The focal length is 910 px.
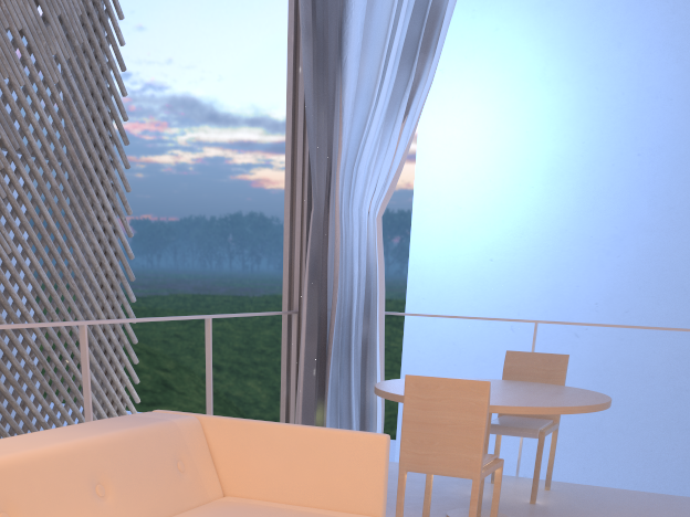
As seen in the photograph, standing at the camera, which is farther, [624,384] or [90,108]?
[624,384]

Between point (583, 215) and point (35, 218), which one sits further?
point (583, 215)

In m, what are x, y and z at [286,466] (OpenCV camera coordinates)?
(-0.11, 0.36, 1.72)

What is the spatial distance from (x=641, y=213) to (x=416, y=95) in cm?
622

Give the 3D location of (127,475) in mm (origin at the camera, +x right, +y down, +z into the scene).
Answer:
(-362, 330, 1520)

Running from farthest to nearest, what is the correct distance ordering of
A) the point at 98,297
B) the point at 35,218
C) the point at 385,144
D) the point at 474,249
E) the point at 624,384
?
the point at 474,249 → the point at 624,384 → the point at 98,297 → the point at 35,218 → the point at 385,144

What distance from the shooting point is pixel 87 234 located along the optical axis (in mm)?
5229

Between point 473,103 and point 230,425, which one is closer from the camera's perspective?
point 230,425

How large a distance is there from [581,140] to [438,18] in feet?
20.6

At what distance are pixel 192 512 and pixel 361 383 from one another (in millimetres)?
1589

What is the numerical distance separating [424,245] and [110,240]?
456cm

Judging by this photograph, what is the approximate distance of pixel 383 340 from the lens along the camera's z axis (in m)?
3.18

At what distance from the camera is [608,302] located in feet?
29.4

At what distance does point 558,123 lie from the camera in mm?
9238

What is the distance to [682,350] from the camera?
8.69 meters

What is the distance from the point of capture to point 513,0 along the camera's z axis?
9447 millimetres

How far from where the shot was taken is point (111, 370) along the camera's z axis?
210 inches

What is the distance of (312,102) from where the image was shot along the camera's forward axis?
3.08 m

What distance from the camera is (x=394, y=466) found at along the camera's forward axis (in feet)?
10.5

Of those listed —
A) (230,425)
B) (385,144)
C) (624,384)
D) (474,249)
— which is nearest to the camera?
(230,425)

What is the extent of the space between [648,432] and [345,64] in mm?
6484

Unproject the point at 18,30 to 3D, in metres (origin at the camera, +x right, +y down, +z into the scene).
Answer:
(-1.43, -0.91, 4.77)

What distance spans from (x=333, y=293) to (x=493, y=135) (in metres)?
6.46
